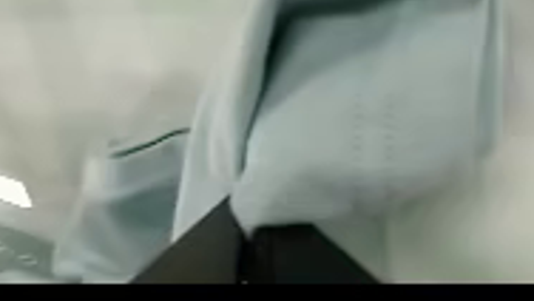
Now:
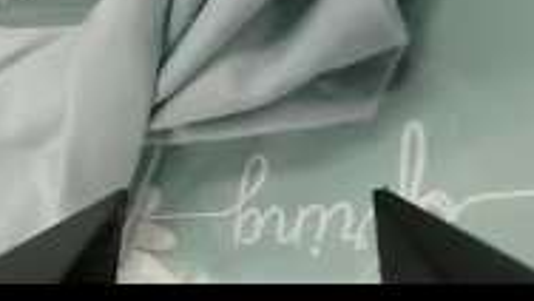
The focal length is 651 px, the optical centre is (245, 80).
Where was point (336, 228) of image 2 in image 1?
out of view
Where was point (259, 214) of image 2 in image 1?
out of view
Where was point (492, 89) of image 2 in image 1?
out of view
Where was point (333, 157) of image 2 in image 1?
out of view
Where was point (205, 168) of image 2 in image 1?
out of view
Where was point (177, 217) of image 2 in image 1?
out of view
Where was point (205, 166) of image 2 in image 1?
out of view
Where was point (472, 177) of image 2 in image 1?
out of view
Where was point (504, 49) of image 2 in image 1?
out of view
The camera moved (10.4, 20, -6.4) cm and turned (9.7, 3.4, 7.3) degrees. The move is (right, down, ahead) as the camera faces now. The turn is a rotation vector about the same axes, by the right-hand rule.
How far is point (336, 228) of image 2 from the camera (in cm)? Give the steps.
Same point in image 1: out of view, so can't triangulate
Depth by eye ~ 24.5 cm
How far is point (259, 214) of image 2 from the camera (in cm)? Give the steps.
Same point in image 1: out of view, so can't triangulate
Depth by eye ~ 26.5 cm
